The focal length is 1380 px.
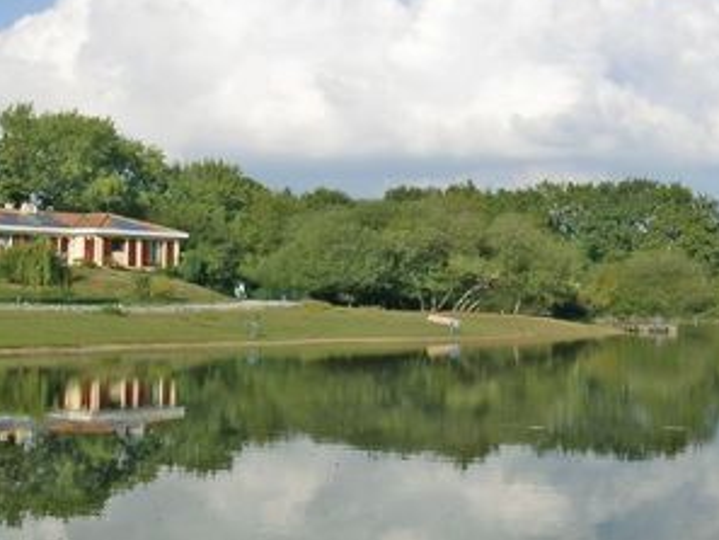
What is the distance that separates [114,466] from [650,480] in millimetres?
9774

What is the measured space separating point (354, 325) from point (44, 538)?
59.3 metres

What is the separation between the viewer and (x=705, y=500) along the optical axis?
22.5 m

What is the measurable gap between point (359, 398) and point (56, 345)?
20385 millimetres

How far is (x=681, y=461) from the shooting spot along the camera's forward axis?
89.9 feet

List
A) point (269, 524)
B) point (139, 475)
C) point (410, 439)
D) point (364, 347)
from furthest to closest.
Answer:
point (364, 347)
point (410, 439)
point (139, 475)
point (269, 524)

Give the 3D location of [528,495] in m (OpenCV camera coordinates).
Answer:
(2.83, 3.76, 22.78)

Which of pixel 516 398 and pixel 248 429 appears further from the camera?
pixel 516 398

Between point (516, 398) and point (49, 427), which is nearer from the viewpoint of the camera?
point (49, 427)

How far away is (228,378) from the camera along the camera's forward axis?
46177mm

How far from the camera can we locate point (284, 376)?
156 feet

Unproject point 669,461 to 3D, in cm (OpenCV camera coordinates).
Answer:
(625, 386, 2739)

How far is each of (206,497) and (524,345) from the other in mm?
57241

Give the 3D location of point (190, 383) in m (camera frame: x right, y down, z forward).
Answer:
(-5.35, 3.62, 43.98)

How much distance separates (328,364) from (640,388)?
532 inches

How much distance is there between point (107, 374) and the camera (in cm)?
4695

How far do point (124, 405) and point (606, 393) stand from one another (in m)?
15.9

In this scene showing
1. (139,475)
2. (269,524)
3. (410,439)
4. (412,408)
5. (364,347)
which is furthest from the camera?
(364,347)

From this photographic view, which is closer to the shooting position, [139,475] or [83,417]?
[139,475]

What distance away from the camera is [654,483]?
24.3 meters

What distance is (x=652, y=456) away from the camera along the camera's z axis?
92.1ft

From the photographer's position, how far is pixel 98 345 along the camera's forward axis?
58177 mm

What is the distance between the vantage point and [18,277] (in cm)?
7632
